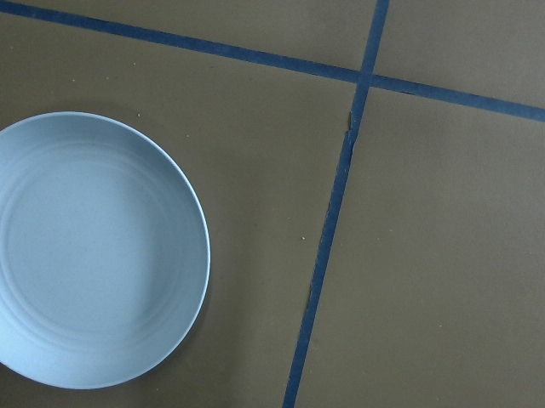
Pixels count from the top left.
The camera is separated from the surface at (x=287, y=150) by 13.0 inches.
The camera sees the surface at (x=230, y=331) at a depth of 13.6 inches.
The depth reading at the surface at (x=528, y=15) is 12.3 inches.
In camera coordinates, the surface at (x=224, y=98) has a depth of 13.0 inches.
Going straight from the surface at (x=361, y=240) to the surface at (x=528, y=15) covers 8.8 inches.
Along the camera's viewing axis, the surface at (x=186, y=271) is 13.1 inches out.
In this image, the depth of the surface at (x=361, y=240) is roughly 13.1 inches.
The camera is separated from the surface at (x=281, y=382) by 13.6 inches.
